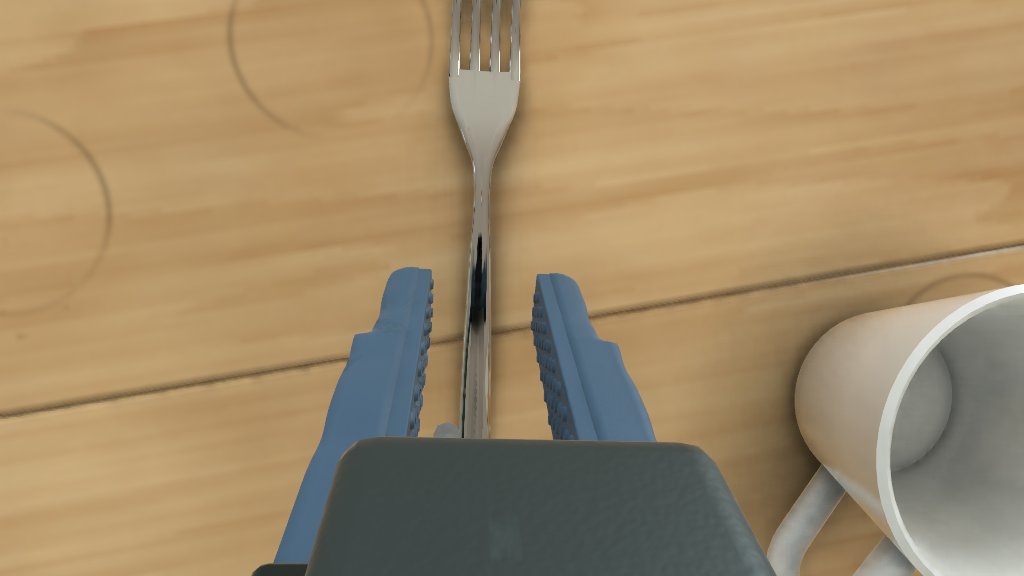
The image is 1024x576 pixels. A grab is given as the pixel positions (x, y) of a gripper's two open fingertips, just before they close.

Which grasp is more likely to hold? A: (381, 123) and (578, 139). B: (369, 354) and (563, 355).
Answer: A

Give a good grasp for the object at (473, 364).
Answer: [[435, 253], [521, 253]]

